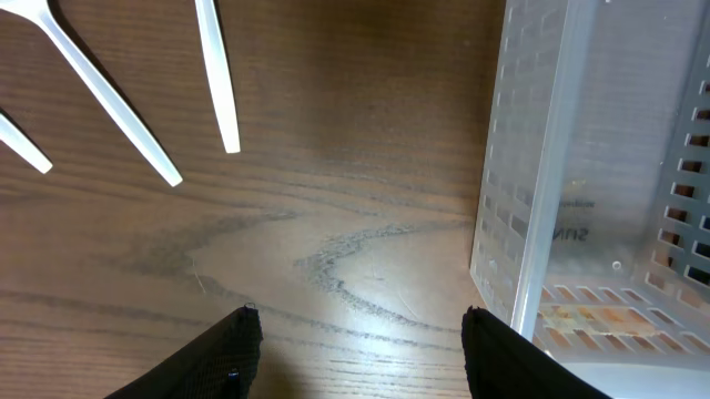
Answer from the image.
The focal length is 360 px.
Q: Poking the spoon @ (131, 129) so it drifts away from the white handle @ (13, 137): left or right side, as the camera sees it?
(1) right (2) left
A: (2) left
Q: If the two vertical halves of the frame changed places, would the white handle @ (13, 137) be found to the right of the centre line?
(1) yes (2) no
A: (1) yes
